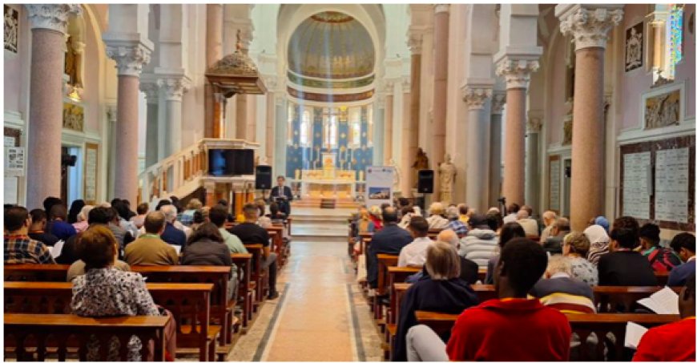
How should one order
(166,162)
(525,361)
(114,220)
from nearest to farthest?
(525,361) < (114,220) < (166,162)

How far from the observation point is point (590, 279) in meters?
4.72

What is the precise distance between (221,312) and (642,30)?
41.1ft

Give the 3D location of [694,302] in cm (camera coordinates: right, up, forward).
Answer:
(134, -47, 262)

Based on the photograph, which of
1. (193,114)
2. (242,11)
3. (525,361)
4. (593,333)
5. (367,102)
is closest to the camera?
(525,361)

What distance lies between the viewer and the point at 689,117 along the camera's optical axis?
12812 mm

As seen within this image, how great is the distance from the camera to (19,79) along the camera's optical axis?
14.5m

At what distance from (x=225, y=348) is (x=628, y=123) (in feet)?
41.6

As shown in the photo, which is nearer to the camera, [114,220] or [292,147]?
[114,220]

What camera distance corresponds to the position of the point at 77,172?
17.8 metres

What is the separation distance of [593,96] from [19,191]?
11238 millimetres

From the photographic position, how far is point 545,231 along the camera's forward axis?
26.9ft

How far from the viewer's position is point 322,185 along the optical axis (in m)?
32.0

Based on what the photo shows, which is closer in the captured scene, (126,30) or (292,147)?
(126,30)

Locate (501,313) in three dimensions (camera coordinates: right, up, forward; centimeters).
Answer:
(59, -51, 260)

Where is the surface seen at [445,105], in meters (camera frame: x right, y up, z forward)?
(2.77, 2.16, 19.20)

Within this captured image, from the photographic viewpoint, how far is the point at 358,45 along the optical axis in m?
37.5

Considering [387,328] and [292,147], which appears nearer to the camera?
[387,328]

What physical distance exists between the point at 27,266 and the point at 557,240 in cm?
444

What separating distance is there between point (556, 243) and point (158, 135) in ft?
41.3

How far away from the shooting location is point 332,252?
1490 centimetres

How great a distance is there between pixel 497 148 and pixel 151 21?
9.50 m

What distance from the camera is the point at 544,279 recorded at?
405cm
